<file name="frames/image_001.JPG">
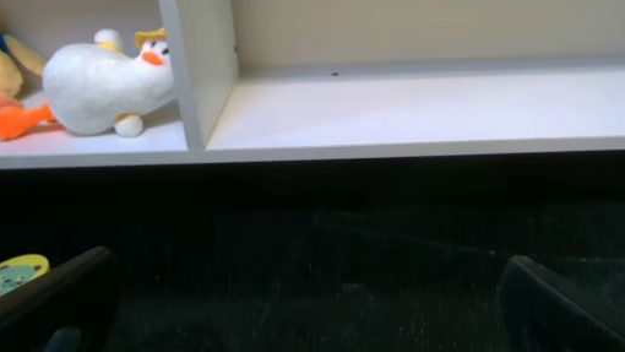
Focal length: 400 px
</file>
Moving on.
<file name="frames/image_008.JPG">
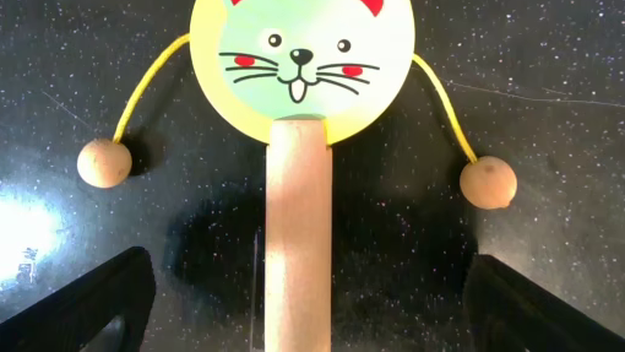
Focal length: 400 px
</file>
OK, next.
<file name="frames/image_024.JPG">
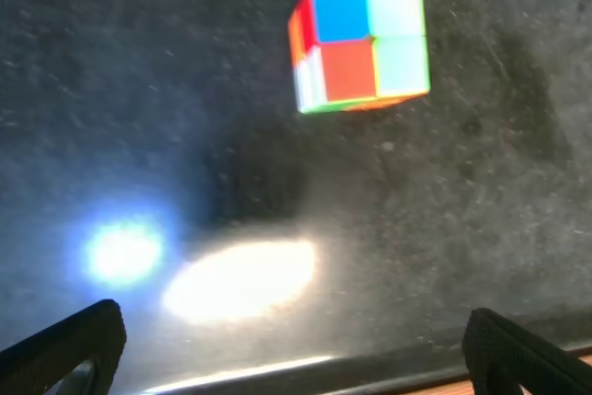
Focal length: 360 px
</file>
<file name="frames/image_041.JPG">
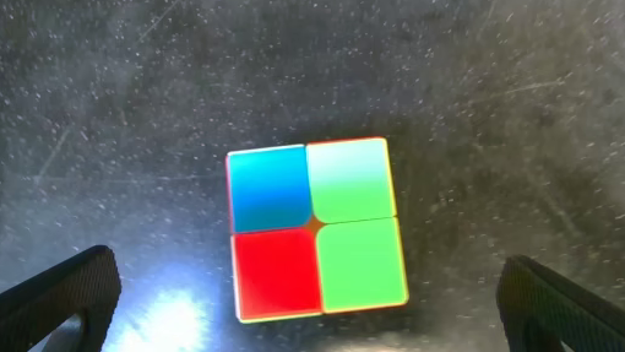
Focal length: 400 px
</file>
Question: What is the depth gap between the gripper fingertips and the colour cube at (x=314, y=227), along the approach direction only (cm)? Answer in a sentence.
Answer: The forward distance from the fingertips along the gripper's axis to the colour cube at (x=314, y=227) is 1.9 centimeters.

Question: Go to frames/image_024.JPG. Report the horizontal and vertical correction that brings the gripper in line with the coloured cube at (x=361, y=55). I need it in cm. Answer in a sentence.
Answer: Along its own axes, the gripper should go toward the coloured cube at (x=361, y=55) by 2.7 centimeters to the right and 5.6 centimeters up.

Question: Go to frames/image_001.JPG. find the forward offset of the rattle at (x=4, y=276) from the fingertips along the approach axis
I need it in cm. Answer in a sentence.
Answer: For the fingertips to be even with the rattle at (x=4, y=276), the arm must advance 14.1 centimeters.

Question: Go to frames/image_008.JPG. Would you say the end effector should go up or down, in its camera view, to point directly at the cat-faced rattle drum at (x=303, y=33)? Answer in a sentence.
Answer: Judging by the wrist camera, the tool tip reaches alignment with the cat-faced rattle drum at (x=303, y=33) by moving up.

